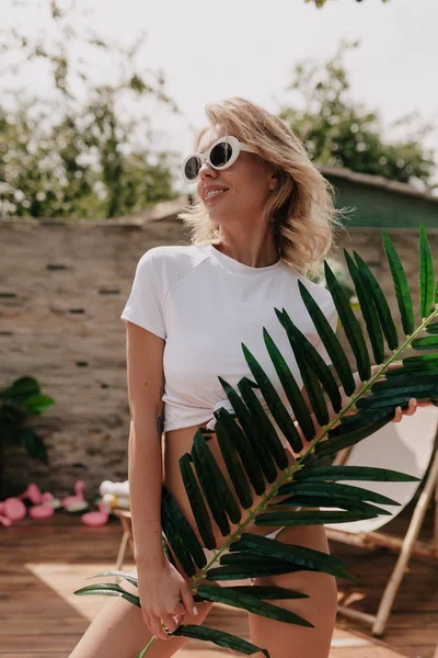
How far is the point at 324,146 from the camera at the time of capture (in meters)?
21.3

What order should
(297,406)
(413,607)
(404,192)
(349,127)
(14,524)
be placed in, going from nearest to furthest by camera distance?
(297,406) → (413,607) → (14,524) → (404,192) → (349,127)

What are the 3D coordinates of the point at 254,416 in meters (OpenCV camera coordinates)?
(0.06, 0.16, 1.24)

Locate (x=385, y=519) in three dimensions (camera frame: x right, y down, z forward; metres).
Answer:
(0.91, 1.03, 3.70)

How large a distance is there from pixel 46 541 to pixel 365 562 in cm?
212

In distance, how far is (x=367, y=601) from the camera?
371cm

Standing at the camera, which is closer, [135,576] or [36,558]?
[135,576]

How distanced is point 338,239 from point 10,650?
12.3 feet

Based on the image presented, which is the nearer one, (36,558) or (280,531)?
(280,531)

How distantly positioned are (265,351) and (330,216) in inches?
24.4

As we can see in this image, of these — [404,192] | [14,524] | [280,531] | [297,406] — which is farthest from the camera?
[404,192]

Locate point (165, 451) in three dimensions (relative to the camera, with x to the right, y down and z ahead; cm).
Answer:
(-12, 28, 158)

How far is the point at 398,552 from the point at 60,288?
10.3ft

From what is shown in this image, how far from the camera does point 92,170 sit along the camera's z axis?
14039mm

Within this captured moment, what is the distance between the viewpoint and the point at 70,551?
14.5 feet

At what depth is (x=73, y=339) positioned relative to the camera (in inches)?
212

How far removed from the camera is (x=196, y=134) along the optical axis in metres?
1.78

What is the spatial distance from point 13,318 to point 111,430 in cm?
117

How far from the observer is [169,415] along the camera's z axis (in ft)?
5.08

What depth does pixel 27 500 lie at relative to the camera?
5355 mm

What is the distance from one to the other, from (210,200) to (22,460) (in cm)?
428

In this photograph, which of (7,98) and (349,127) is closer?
(7,98)

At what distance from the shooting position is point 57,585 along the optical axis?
12.5 feet
